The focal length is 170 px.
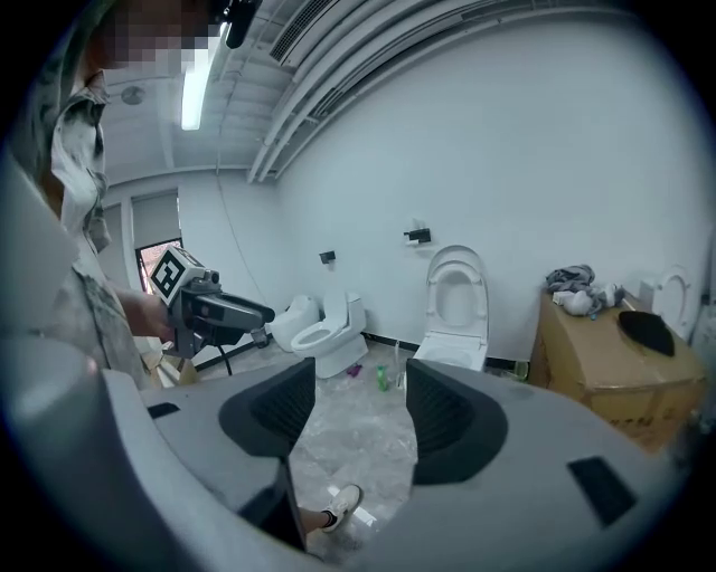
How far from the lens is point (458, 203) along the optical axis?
101.7 centimetres

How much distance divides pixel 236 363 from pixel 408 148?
3134mm

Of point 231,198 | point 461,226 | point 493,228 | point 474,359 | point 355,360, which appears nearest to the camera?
point 474,359

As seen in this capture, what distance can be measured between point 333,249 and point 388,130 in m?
1.397

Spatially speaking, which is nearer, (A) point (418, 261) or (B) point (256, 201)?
(A) point (418, 261)

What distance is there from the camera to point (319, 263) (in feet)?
7.683

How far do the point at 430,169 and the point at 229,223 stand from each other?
280.1 centimetres

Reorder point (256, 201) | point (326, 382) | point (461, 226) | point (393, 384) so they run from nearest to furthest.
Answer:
point (461, 226) → point (393, 384) → point (326, 382) → point (256, 201)

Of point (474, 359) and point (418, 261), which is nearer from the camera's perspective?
point (474, 359)

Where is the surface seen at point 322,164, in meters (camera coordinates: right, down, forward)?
(-0.454, -1.399, 1.816)

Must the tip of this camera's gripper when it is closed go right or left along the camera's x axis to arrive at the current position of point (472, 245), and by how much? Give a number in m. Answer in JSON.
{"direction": "right", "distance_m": 0.779}

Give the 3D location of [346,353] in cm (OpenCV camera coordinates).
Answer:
(-13.5, 73.6, 158.6)

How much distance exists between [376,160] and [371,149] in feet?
0.433

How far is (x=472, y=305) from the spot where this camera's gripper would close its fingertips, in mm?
1046

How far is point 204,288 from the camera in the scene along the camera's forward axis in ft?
0.679

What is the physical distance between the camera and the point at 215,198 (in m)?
2.025

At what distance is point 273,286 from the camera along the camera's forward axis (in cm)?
267.4

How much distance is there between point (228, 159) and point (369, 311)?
3.044m

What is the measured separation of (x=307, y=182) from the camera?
2.107 meters

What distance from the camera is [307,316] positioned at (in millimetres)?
2134

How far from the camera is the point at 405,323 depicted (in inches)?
62.63

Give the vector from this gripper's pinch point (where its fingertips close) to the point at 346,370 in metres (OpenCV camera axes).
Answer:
(-0.127, 0.840, 1.427)

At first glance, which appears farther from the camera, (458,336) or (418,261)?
(418,261)

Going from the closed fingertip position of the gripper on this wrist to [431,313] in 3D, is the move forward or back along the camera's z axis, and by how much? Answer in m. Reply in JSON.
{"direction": "forward", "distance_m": 0.935}

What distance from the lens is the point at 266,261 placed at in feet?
8.603

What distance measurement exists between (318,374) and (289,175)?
2.864 m

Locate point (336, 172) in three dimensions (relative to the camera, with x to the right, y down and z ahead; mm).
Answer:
(-266, -1194, 1705)
